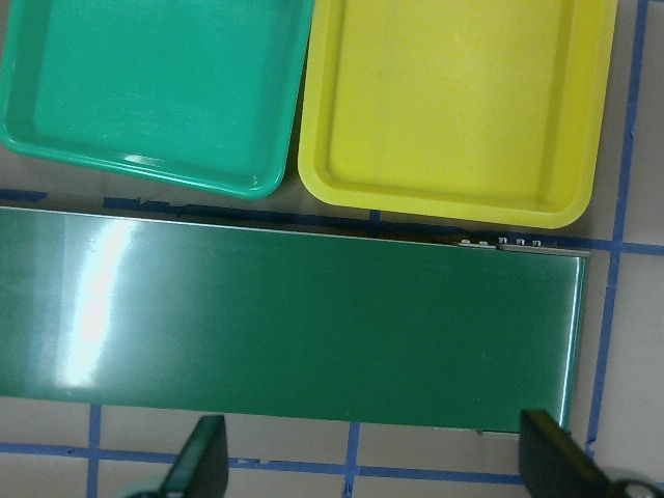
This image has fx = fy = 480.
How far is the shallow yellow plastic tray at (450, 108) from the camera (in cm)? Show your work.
Actual span ≈ 25.9 cm
Edges: (306, 86), (600, 116)
Span in the image = √((600 - 306)² + (116 - 86)²) = 296 px
Distance from the camera = focal length · actual span / span in the image = 480 · 25.9 / 296 = 42.0 cm
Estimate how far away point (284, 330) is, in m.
0.385
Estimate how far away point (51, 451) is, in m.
0.453
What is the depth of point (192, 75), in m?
0.430
